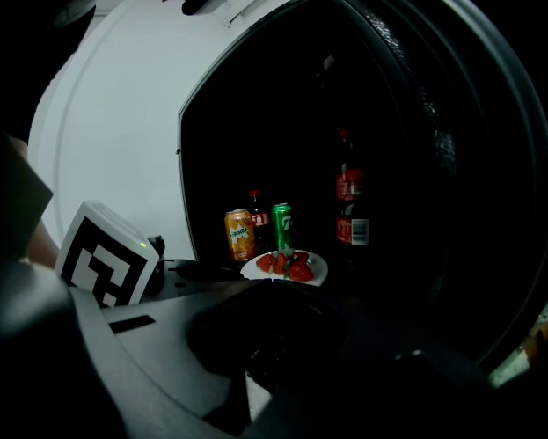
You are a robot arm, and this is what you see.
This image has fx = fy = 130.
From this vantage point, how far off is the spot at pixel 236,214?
Close to 26.2 cm.

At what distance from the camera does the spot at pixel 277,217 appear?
Estimated at 30.7 cm.

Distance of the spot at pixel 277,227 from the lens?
The depth is 31.1 cm.

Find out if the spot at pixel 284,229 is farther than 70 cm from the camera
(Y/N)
N.

